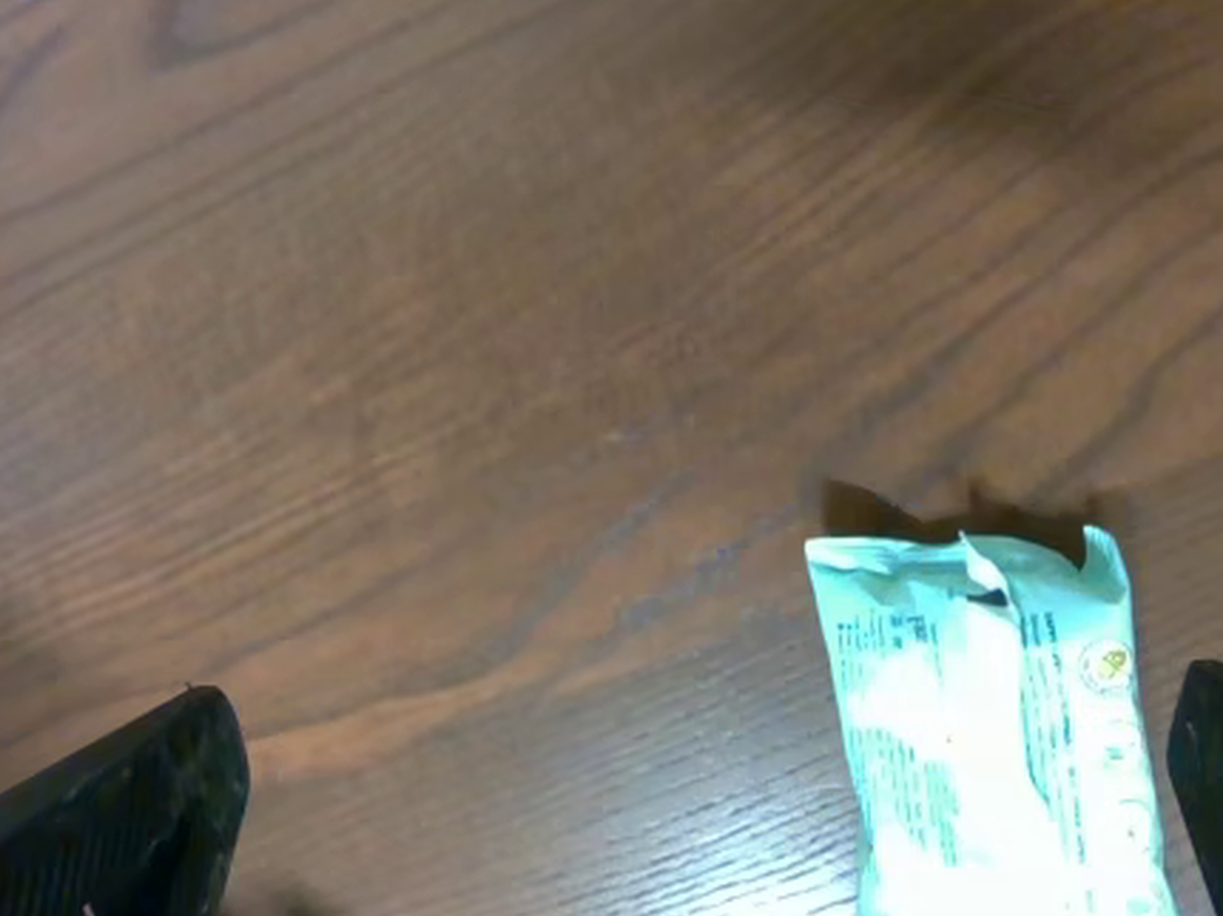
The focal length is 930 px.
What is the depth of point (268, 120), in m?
0.308
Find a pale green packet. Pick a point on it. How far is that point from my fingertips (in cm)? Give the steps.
Where the fingertips would meet: pixel (683, 758), depth ≈ 9.5 cm
Pale green packet: pixel (982, 641), depth ≈ 22.0 cm
Forward = object depth - fingertip depth = 22.0 - 9.5 = 12.5 cm
Right of the fingertips ≈ 7.1 cm
Down from the fingertips ≈ 1.8 cm
Distance = √(forward² + right² + down²) = √(12.5² + 7.1² + 1.8²) = 14.5 cm
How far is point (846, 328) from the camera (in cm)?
25.6
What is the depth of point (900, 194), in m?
0.253
